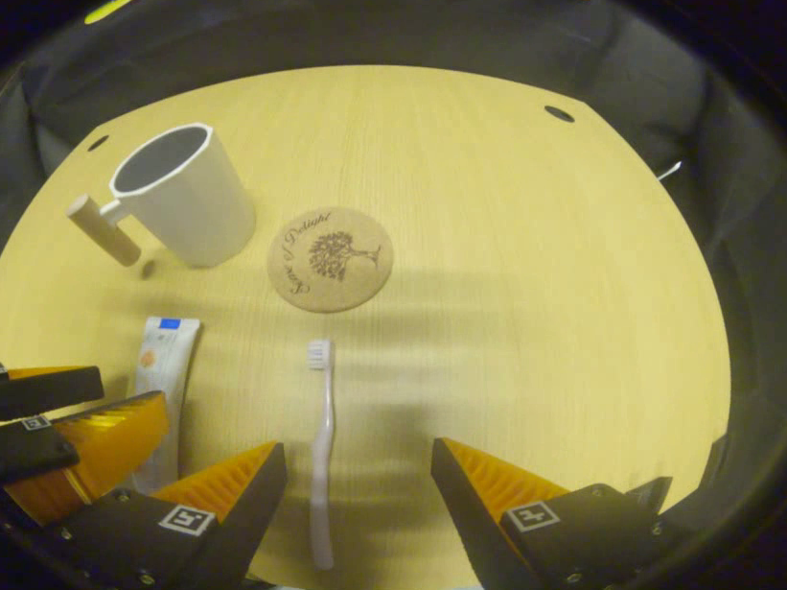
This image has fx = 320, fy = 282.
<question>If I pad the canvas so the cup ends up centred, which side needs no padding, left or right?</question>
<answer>right</answer>
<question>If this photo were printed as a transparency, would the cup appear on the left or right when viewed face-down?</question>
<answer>right</answer>
